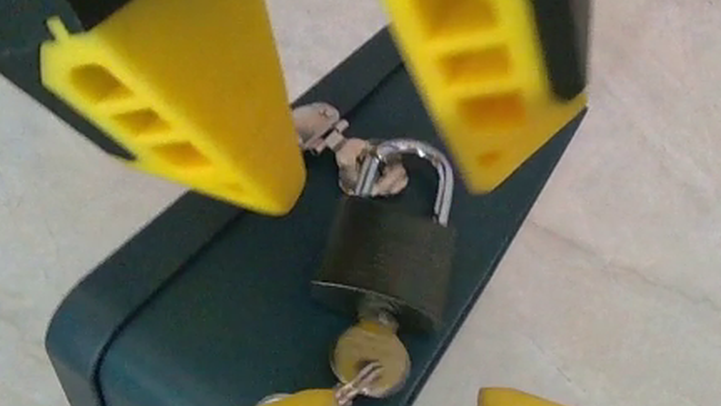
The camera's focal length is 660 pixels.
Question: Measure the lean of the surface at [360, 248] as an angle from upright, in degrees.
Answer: around 74 deg

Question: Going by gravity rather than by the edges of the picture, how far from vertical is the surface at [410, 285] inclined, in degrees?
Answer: around 71 deg

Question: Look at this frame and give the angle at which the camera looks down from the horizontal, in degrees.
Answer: around 50 deg

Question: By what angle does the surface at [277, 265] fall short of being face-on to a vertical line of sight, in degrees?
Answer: around 2 deg

